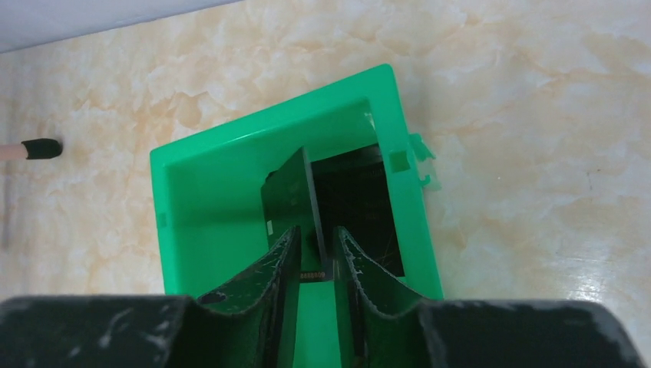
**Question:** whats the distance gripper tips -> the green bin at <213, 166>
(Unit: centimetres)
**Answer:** Around 5.9 cm, I'd say.

